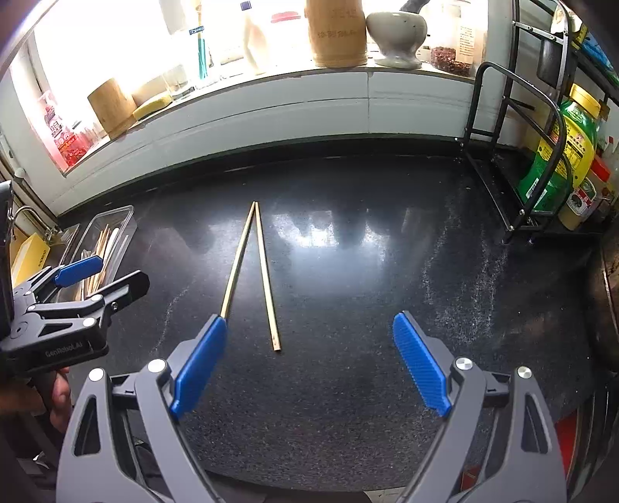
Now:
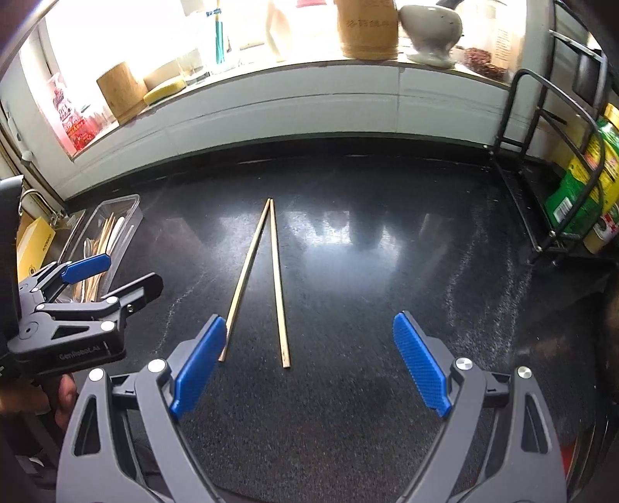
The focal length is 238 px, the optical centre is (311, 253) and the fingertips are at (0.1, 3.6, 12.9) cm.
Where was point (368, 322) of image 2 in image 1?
[351, 306]
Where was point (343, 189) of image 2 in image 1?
[323, 189]
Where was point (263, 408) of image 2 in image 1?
[259, 392]
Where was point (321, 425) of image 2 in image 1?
[313, 404]
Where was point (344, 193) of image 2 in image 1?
[324, 192]
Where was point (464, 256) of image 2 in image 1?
[438, 241]
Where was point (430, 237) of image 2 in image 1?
[412, 230]
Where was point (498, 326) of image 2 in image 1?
[477, 302]
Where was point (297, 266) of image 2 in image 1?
[283, 261]
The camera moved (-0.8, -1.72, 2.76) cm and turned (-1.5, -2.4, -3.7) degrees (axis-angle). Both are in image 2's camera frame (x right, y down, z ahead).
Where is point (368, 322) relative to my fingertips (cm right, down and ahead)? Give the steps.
In image 1: (351, 306)
Lens distortion: too large to triangulate
Depth ≈ 24.3 cm
Right of the camera ≈ 6.1 cm
Down from the camera ≈ 7.4 cm
From the fingertips = (right, down, depth) − fingertips = (6.1, 7.4, 24.3) − (0.1, 3.6, 12.9) = (6.0, 3.8, 11.4) cm
Would the fingertips close on that exact spot? no
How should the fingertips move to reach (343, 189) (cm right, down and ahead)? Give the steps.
In image 1: (323, 189)
Lens distortion: small
Without the rotation = (323, 189) rotated by (1.5, 2.4, 3.7) degrees = (338, 183)
Shift in y = 183 − 189 = -6 px, too small to triangulate
Depth ≈ 35.2 cm
Right of the camera ≈ 5.0 cm
Down from the camera ≈ -9.8 cm
From the fingertips = (right, down, depth) − fingertips = (5.0, -9.8, 35.2) − (0.1, 3.6, 12.9) = (4.9, -13.4, 22.3) cm
Would the fingertips close on that exact spot? no
